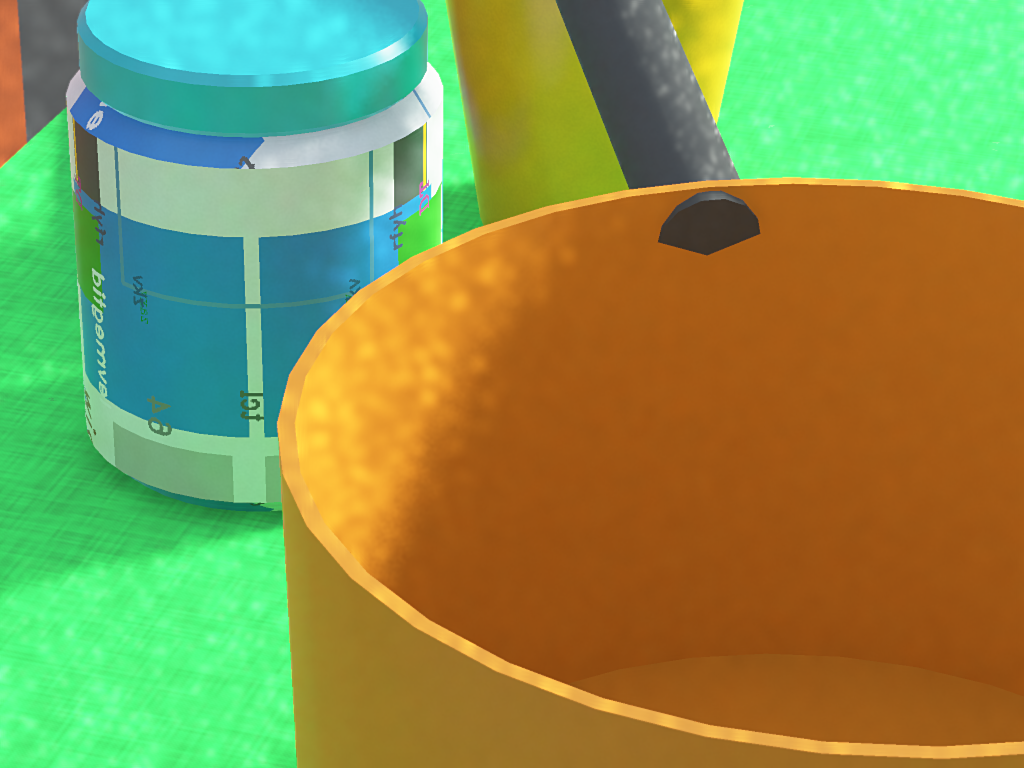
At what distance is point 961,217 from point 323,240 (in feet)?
0.496

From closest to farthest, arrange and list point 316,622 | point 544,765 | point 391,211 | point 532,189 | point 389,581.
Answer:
1. point 544,765
2. point 316,622
3. point 389,581
4. point 391,211
5. point 532,189

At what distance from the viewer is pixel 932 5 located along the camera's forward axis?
1018 mm

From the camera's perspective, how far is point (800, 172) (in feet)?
2.960

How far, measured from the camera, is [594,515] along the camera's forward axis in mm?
647

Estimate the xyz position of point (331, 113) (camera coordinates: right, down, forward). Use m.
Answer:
(-0.040, -0.060, 0.685)

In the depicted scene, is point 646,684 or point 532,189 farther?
point 532,189

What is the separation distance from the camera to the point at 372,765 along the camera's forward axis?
0.505 m

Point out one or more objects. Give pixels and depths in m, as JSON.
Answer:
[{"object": "jar", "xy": [236, 215], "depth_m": 0.687}]

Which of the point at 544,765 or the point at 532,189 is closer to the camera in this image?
the point at 544,765

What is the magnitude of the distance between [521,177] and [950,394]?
226 mm

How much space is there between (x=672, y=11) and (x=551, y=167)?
0.184 feet

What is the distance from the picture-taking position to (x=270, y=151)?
0.683 meters

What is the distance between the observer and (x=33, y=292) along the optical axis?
0.829 metres

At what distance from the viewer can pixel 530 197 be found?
0.841 meters

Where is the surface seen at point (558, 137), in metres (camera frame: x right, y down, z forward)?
(0.012, -0.066, 0.826)

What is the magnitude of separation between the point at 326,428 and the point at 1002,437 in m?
0.153

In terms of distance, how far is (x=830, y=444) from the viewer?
25.56 inches
